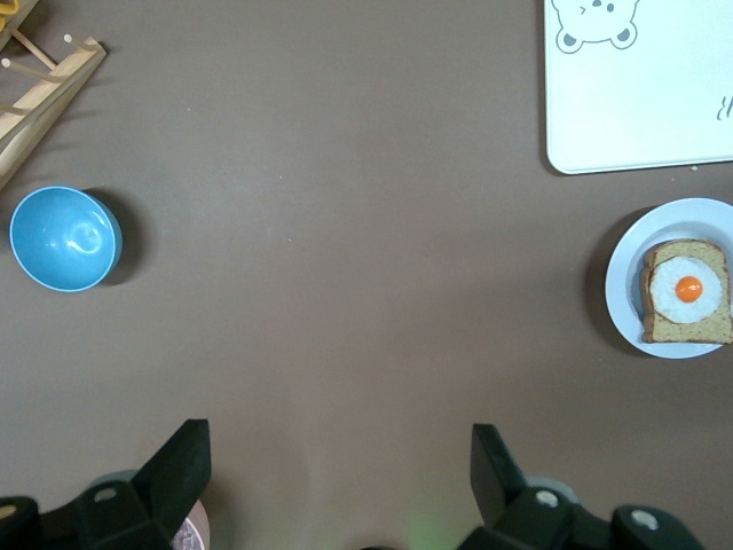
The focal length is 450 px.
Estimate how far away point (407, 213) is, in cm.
61.1
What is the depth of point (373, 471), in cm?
67.5
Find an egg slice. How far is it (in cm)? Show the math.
Location: (685, 289)
Edge pixels: (686, 257), (686, 322)
Span in pixels = 322 - 257 = 65 px
Real span: about 8.8 cm
Distance from the camera = focal length * real span / span in pixels = 450 * 8.8 / 65 = 60.9 cm
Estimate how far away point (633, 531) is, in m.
0.09
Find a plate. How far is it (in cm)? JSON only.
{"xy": [688, 218], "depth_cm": 58.4}
